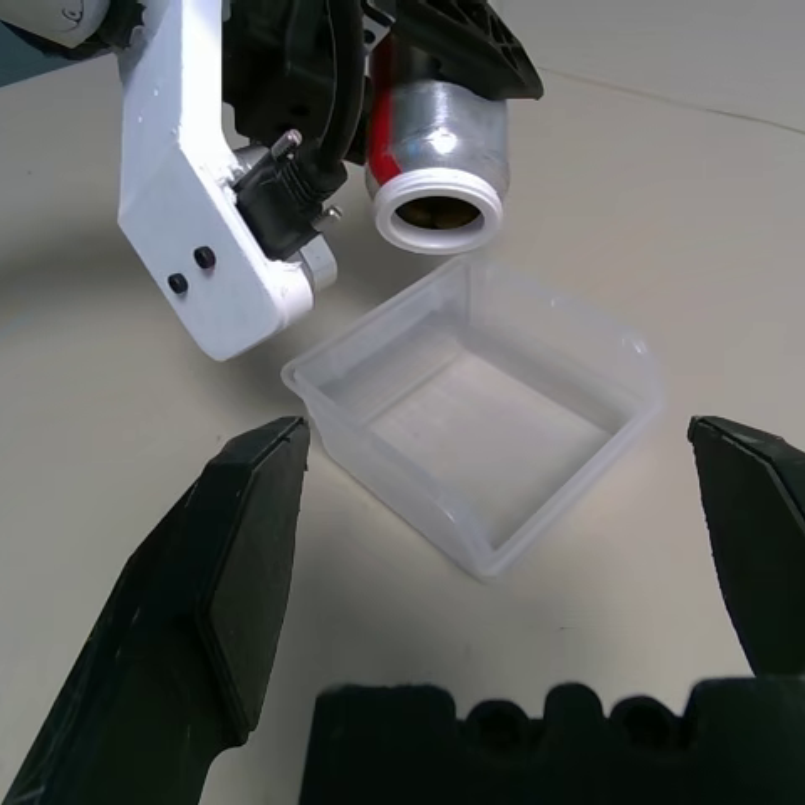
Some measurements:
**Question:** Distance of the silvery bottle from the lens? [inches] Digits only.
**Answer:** 9

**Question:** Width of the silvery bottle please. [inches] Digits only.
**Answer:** 2

